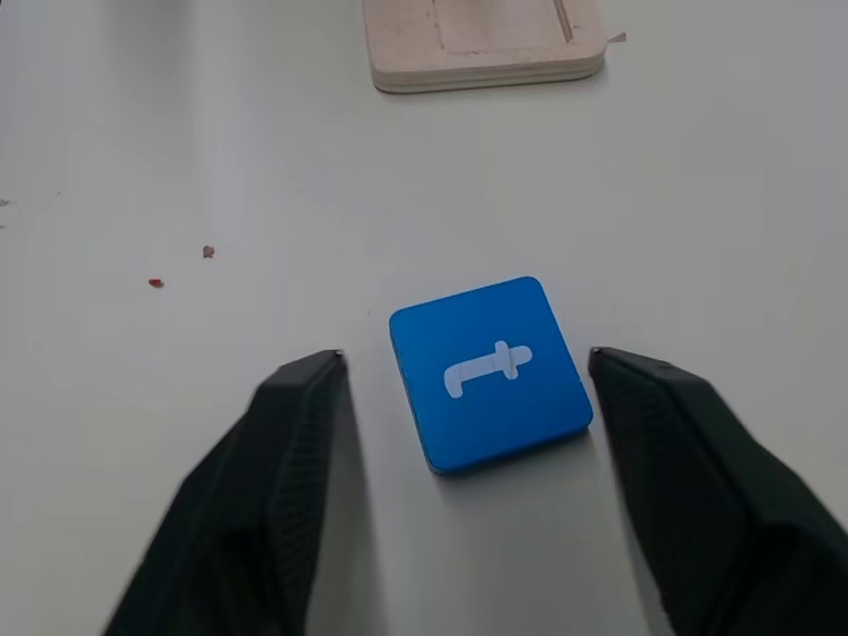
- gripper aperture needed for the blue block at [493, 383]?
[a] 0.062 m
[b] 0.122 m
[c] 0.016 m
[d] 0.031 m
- d
